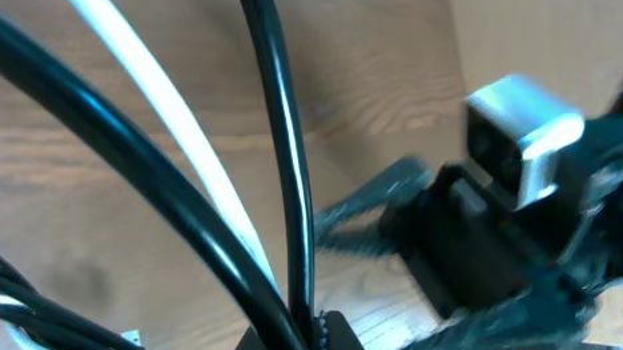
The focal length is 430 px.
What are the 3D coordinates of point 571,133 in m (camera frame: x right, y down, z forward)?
(0.099, -0.016, 0.166)

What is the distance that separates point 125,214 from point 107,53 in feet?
0.451

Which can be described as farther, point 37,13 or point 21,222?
point 37,13

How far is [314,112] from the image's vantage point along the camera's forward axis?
0.549 m

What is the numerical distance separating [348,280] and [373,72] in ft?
1.024

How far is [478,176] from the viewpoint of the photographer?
0.694 ft

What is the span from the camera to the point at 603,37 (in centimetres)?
75.4

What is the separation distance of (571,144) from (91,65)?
34.5 centimetres

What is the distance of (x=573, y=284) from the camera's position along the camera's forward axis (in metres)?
0.186

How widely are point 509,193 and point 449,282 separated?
6.5 cm

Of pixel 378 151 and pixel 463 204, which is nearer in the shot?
pixel 463 204

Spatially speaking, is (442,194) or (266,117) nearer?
(442,194)

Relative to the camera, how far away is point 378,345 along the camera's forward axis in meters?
0.591

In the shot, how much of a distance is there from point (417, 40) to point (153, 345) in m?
0.656

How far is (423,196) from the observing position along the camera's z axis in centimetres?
24.3

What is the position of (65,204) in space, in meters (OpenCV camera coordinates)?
(-0.187, 0.022, 0.323)

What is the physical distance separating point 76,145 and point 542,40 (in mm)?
814

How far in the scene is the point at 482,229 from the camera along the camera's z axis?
0.210 m

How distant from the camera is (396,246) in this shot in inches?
10.15

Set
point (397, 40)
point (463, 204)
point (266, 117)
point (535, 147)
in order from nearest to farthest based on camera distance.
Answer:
point (535, 147), point (463, 204), point (266, 117), point (397, 40)

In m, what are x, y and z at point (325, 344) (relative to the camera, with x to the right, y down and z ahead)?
(0.003, 0.031, 0.079)

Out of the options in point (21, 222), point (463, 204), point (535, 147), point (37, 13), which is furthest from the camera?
point (37, 13)

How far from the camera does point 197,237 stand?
0.065m
